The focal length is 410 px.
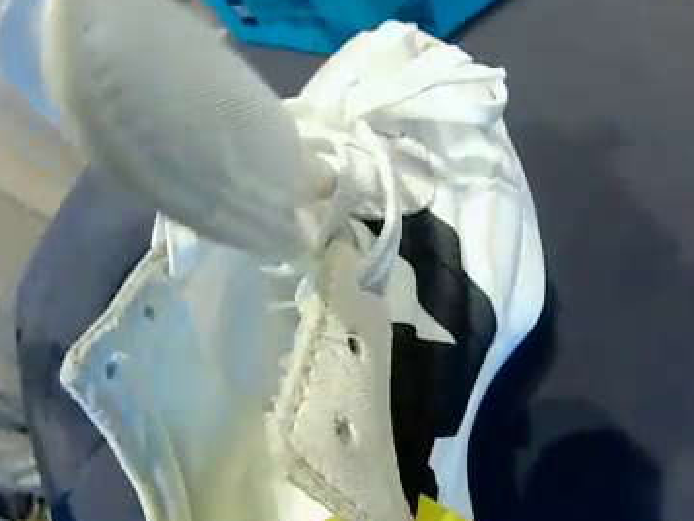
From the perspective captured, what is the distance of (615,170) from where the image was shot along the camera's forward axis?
8.65 inches

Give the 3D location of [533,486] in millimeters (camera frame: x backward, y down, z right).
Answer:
(-166, 111, 92)

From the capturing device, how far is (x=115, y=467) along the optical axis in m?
0.31

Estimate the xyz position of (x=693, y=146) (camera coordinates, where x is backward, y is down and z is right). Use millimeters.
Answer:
(-200, -95, 228)

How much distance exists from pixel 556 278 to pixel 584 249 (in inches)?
1.00

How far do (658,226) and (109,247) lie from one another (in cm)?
56.6

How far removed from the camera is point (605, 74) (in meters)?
0.26

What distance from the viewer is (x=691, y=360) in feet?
0.50

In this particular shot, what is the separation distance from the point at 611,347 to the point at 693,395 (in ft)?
0.18

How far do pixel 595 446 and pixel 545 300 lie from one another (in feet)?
0.28

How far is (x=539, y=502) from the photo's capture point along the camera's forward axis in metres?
0.16

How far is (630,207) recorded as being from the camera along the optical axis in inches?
8.07

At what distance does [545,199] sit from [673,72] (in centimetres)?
18.4

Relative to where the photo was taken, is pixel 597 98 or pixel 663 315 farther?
pixel 597 98

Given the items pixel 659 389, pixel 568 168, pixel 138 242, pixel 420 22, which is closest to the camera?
pixel 659 389

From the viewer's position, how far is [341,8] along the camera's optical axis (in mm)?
314

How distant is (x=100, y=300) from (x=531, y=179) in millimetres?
469

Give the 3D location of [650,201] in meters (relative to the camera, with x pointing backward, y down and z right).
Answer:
(-0.201, -0.047, 0.182)

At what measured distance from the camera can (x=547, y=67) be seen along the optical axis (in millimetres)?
283

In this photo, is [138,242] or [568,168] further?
[138,242]

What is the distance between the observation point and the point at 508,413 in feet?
0.62

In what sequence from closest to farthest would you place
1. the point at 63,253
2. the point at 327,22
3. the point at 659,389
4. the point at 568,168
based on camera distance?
the point at 659,389 → the point at 568,168 → the point at 327,22 → the point at 63,253

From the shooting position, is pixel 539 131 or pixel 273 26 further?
pixel 273 26
